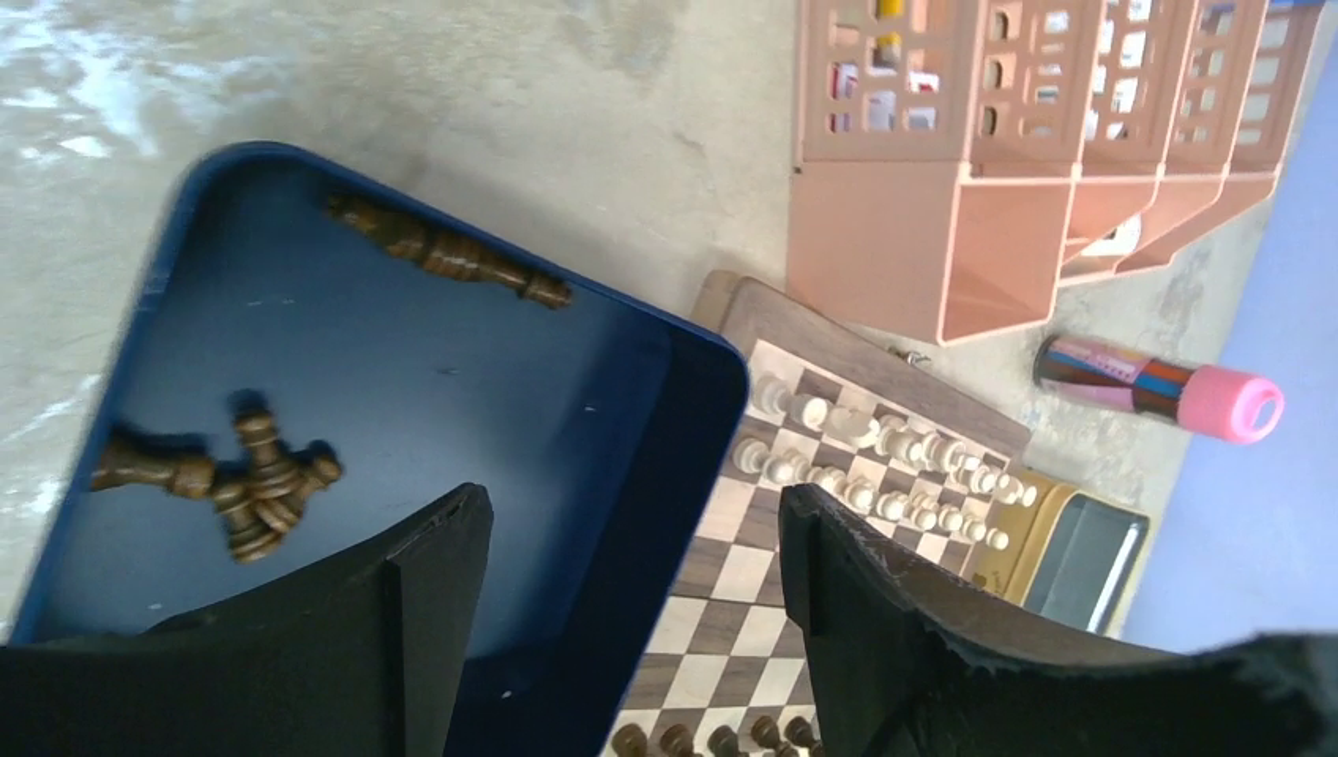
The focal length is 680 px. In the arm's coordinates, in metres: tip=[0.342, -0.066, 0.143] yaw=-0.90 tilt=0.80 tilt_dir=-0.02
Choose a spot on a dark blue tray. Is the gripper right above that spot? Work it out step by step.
Dark blue tray: pixel (568, 406)
Going straight down, the gripper lands at: (466, 381)
Gap right in the picture ≈ 0.041 m
Gap up in the picture ≈ -0.016 m
Picture right, in the arm's axes = (cos(yaw), sin(yaw)) = (cos(-0.90), sin(-0.90)) = (0.622, -0.783)
Picture up, in the arm's axes = (-sin(yaw), cos(yaw)) = (0.783, 0.622)
Move = gap right × picture right + gap up × picture up = 0.041 × (0.622, -0.783) + (-0.016) × (0.783, 0.622) = (0.013, -0.042) m
New position = tip + move = (0.342, -0.066) + (0.013, -0.042) = (0.355, -0.108) m
Length of the move = √(0.013² + (-0.042)²) = 0.044 m
Lined up (within 0.02 m)? 0.044 ≥ 0.02, so no
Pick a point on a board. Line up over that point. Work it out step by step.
Board: pixel (721, 674)
Going straight down, the gripper lands at: (466, 381)
Gap right in the picture ≈ 0.112 m
Gap up in the picture ≈ -0.164 m
Picture right, in the arm's axes = (cos(yaw), sin(yaw)) = (cos(-0.90), sin(-0.90)) = (0.622, -0.783)
Picture up, in the arm's axes = (-sin(yaw), cos(yaw)) = (0.783, 0.622)
Move = gap right × picture right + gap up × picture up = 0.112 × (0.622, -0.783) + (-0.164) × (0.783, 0.622) = (-0.059, -0.190) m
New position = tip + move = (0.342, -0.066) + (-0.059, -0.190) = (0.283, -0.256) m
Length of the move = √((-0.059)² + (-0.190)²) = 0.199 m
Lined up to begin with (within 0.02 m)? 0.199 ≥ 0.02, so no
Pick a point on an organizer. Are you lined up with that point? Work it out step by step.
Organizer: pixel (1039, 137)
Going straight down, the gripper lands at: (466, 381)
Gap right in the picture ≈ 0.234 m
Gap up in the picture ≈ 0.094 m
Picture right, in the arm's axes = (cos(yaw), sin(yaw)) = (cos(-0.90), sin(-0.90)) = (0.622, -0.783)
Picture up, in the arm's axes = (-sin(yaw), cos(yaw)) = (0.783, 0.622)
Move = gap right × picture right + gap up × picture up = 0.234 × (0.622, -0.783) + 0.094 × (0.783, 0.622) = (0.219, -0.125) m
New position = tip + move = (0.342, -0.066) + (0.219, -0.125) = (0.561, -0.191) m
Length of the move = √(0.219² + (-0.125)²) = 0.252 m
Lined up (within 0.02 m)? 0.252 ≥ 0.02, so no
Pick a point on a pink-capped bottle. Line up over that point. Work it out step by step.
Pink-capped bottle: pixel (1218, 401)
Going straight down, the gripper lands at: (466, 381)
Gap right in the picture ≈ 0.404 m
Gap up in the picture ≈ -0.043 m
Picture right, in the arm's axes = (cos(yaw), sin(yaw)) = (cos(-0.90), sin(-0.90)) = (0.622, -0.783)
Picture up, in the arm's axes = (-sin(yaw), cos(yaw)) = (0.783, 0.622)
Move = gap right × picture right + gap up × picture up = 0.404 × (0.622, -0.783) + (-0.043) × (0.783, 0.622) = (0.218, -0.343) m
New position = tip + move = (0.342, -0.066) + (0.218, -0.343) = (0.560, -0.409) m
Length of the move = √(0.218² + (-0.343)²) = 0.406 m
Lined up to begin with (within 0.02 m)? 0.406 ≥ 0.02, so no
